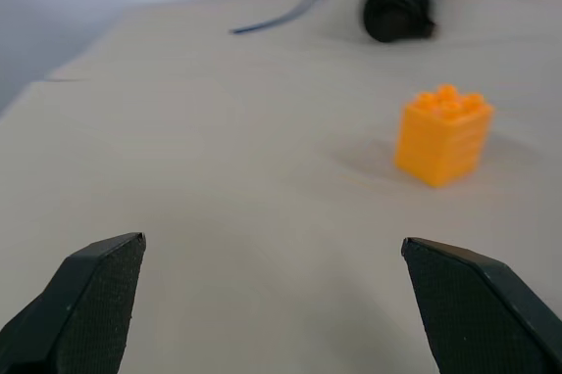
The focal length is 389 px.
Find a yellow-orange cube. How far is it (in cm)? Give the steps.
Location: (442, 134)
Endpoints: (425, 183), (455, 88)
Apparent size = √((455 − 425)² + (183 − 88)²) = 100 px
Physical size ≈ 5.2 cm
Depth = focal length × physical size ÷ apparent size = 389 × 5.2 ÷ 100 = 20.2 cm
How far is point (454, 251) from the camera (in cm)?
8.6
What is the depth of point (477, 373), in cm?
6.9
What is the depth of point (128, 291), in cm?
8.9
